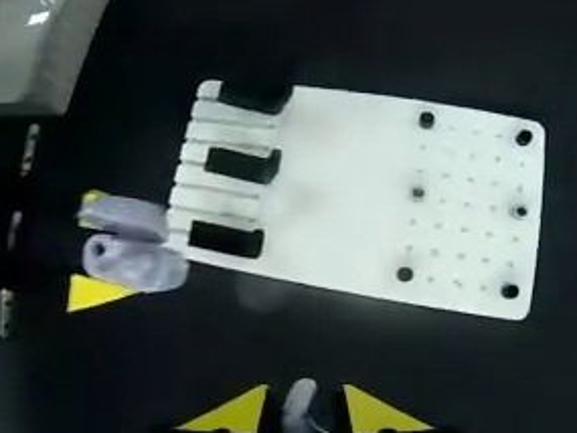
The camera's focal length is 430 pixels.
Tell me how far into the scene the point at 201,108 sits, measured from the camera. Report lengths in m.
0.362 meters
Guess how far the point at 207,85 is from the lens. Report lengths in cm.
36.6 centimeters
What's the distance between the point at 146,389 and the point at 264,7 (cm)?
36.8 centimeters
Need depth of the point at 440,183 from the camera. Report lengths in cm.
30.8 centimeters
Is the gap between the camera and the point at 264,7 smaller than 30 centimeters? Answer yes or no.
No
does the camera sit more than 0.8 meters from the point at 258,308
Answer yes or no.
No
